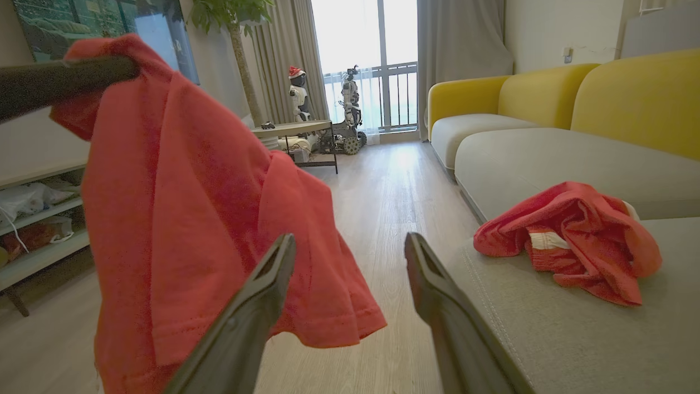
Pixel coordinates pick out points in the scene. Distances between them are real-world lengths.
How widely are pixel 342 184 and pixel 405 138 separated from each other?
185.7cm

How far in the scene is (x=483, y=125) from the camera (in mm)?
1757

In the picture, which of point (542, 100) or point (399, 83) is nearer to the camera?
point (542, 100)

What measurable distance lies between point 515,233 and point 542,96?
1811 mm

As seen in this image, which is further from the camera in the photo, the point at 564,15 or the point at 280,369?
the point at 564,15

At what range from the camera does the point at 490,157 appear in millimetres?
1117

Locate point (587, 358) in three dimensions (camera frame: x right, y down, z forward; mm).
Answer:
(227, 154, 257)

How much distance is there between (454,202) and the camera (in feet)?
5.183

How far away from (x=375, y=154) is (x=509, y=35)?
1.973 m

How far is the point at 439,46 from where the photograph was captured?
3264 mm

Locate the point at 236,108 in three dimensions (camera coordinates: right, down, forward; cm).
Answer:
(-123.0, -95.7, 296.2)

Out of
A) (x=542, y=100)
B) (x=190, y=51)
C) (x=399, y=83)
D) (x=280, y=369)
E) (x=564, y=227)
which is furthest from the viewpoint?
(x=399, y=83)

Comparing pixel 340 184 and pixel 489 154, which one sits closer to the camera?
pixel 489 154

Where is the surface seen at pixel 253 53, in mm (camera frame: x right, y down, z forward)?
(-1198, -1787, 3373)

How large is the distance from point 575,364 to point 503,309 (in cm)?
9.6

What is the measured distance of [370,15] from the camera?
3456mm

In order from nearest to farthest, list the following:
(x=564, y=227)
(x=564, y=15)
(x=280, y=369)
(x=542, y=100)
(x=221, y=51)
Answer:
(x=564, y=227)
(x=280, y=369)
(x=542, y=100)
(x=564, y=15)
(x=221, y=51)

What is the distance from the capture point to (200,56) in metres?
2.652

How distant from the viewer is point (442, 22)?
3179 mm

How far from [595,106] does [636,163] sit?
0.733 metres

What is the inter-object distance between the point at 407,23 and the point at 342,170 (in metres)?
2.256

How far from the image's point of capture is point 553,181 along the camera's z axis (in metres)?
0.726

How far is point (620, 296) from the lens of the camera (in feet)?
0.968
